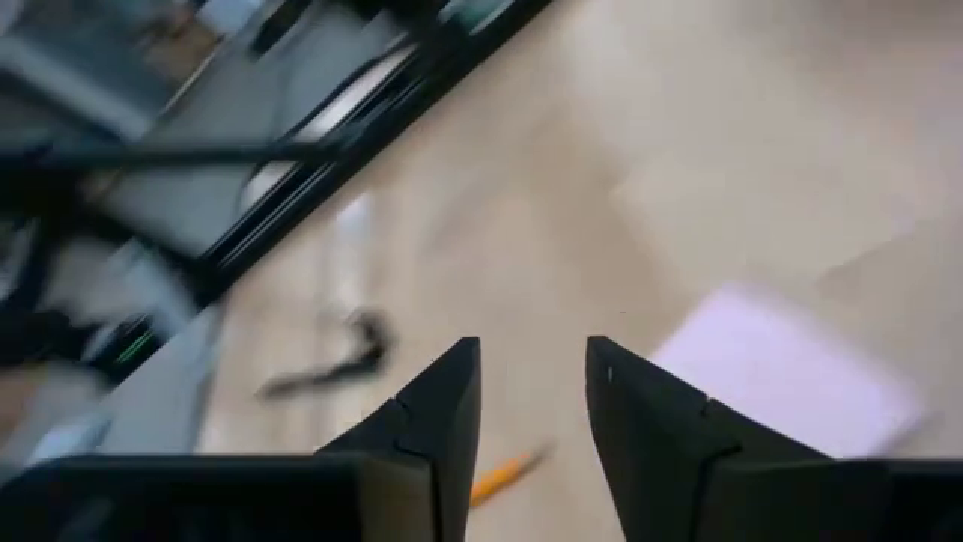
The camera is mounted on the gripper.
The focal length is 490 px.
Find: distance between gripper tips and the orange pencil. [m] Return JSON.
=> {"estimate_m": 0.129}
